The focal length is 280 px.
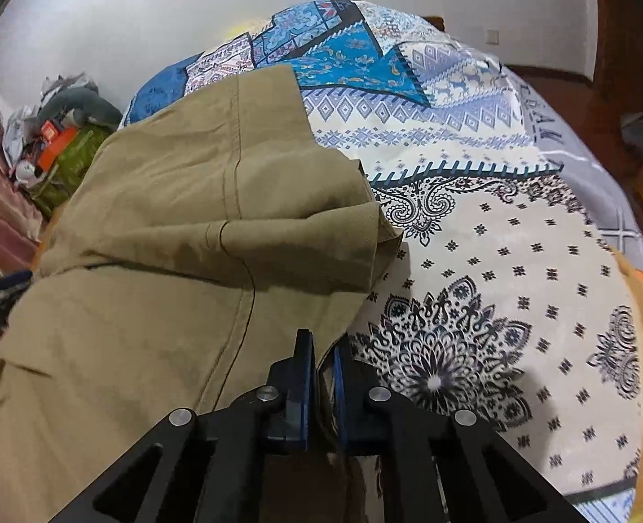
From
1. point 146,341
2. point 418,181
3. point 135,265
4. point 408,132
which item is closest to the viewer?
point 146,341

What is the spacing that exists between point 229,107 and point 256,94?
29 mm

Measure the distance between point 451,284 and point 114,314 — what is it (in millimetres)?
173

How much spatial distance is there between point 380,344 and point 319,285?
0.147 feet

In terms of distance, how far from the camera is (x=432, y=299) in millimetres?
136

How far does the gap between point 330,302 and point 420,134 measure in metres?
0.168

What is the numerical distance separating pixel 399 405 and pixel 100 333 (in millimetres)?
131

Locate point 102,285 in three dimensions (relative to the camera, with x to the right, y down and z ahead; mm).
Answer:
(-122, 12, 119)

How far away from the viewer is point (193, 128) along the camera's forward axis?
0.200 metres

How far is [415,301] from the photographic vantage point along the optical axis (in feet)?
0.462

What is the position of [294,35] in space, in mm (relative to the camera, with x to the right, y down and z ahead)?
(-49, -420, 386)

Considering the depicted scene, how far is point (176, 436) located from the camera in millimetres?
53

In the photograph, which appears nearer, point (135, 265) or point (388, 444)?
point (388, 444)

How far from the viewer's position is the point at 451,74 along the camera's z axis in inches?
8.74

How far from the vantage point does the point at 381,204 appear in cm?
18.8

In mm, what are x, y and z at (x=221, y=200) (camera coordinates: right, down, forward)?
(-46, -29, 120)

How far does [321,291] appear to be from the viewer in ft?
0.406

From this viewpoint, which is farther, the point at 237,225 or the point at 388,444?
the point at 237,225

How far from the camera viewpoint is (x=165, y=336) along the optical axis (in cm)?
10.3

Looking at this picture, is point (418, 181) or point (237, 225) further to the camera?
point (418, 181)

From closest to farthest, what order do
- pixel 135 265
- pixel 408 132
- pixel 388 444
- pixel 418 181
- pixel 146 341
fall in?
pixel 388 444 < pixel 146 341 < pixel 135 265 < pixel 418 181 < pixel 408 132

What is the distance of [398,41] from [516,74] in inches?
6.06

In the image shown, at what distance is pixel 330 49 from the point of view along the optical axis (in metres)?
0.342
